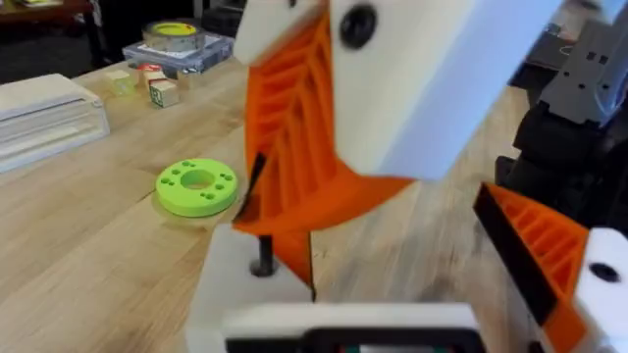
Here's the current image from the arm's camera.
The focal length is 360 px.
Prompt: Planning a pinch grasp: is the green disc narrower than the 0.064m finger gap?
Options: Yes | No
Response: No

Prompt: What depth does the camera see the green disc at?
Options: 2.809m | 0.799m | 1.498m | 0.426m
Response: 0.426m

